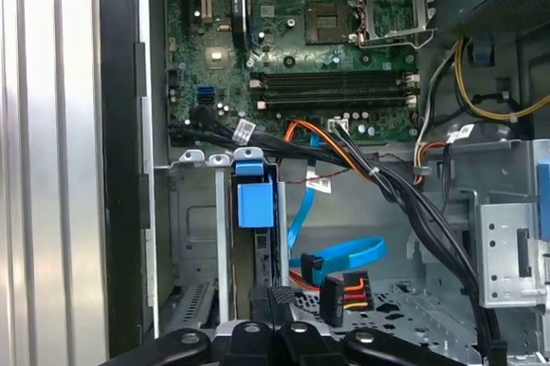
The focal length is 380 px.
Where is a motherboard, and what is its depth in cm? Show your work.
Pixel: (294, 22)
Opposite edges: (167, 35), (417, 35)
Apparent size = 417 − 167 = 250 px
True size ≈ 23.8 cm
Distance from the camera = focal length × true size / apparent size = 380 × 23.8 / 250 = 36.2 cm
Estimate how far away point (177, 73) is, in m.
0.358
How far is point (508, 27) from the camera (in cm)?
32.5
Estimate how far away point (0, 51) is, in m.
0.391
